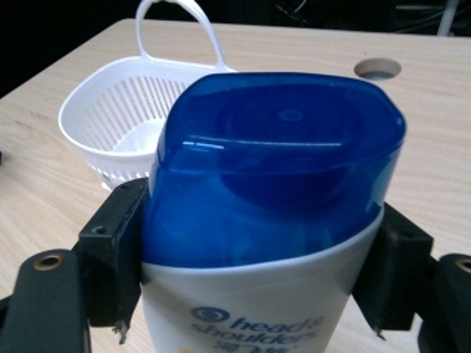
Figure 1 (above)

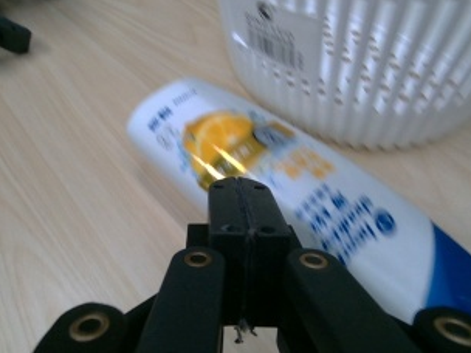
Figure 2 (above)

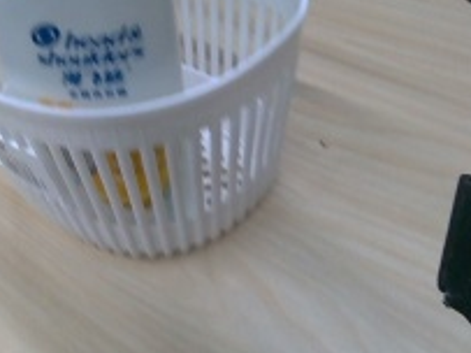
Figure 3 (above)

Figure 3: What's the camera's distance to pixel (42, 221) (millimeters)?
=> About 242 millimeters.
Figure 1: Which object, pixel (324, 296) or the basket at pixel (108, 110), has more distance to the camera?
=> The basket at pixel (108, 110).
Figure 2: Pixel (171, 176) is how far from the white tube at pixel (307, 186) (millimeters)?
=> About 63 millimeters.
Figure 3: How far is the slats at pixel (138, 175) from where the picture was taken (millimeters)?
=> About 183 millimeters.
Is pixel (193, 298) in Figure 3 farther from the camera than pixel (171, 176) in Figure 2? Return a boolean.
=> True
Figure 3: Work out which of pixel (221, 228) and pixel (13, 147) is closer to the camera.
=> Pixel (13, 147).
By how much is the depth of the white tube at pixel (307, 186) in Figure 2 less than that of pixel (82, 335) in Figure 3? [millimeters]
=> 78 millimeters.
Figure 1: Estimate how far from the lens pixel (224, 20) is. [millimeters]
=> About 1399 millimeters.
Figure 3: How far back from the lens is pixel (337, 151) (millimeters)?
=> About 269 millimeters.
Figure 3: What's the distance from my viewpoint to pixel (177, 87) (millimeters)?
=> About 165 millimeters.
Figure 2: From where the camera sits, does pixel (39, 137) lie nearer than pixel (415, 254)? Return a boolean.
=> False
